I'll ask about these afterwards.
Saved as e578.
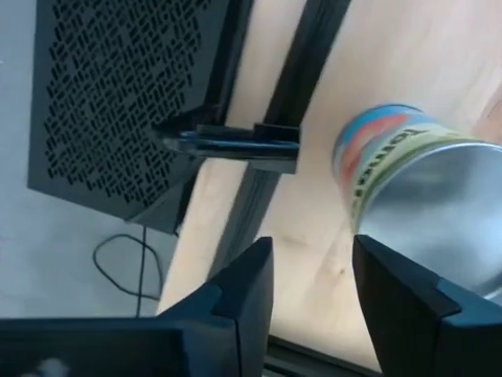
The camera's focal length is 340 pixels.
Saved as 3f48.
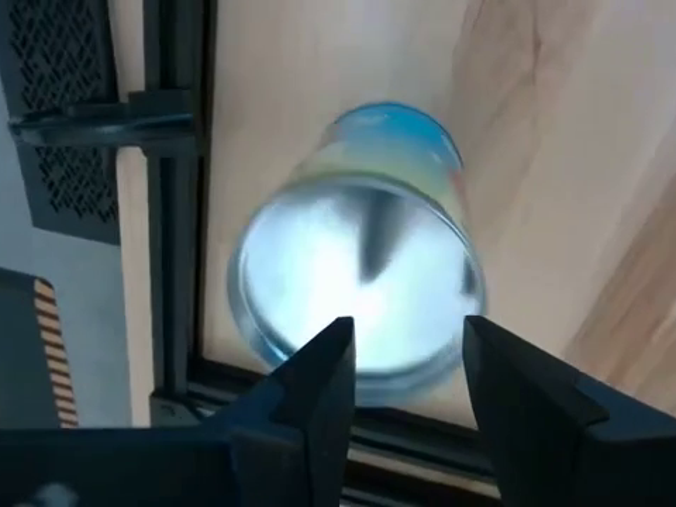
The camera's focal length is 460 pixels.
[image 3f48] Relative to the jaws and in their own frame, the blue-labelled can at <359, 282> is 1 cm to the left, 1 cm up and 2 cm forward.
